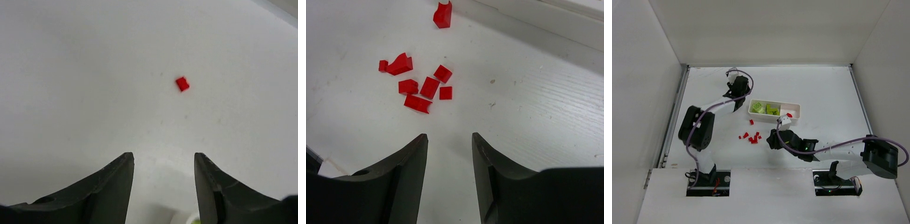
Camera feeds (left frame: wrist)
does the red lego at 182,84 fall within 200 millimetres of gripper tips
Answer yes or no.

yes

